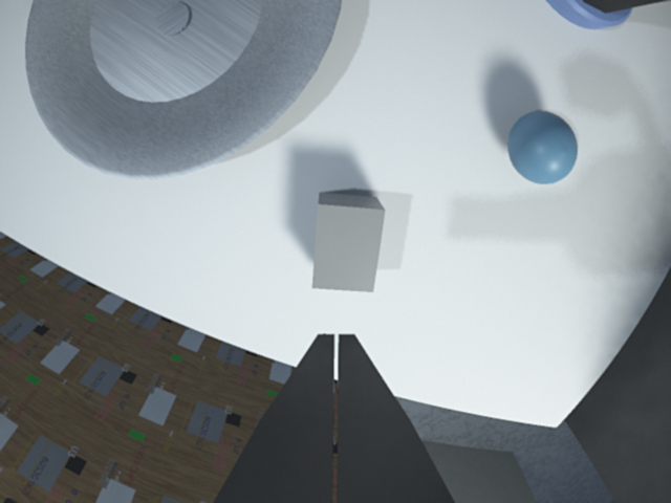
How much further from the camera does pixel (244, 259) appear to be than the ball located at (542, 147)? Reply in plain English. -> My estimate is 6 centimeters.
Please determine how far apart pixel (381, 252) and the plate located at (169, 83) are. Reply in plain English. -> The distance is about 16 centimeters.
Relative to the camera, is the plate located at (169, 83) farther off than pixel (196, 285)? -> No.
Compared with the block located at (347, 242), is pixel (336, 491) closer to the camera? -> No.
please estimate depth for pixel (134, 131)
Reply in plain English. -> 17 centimeters or so.
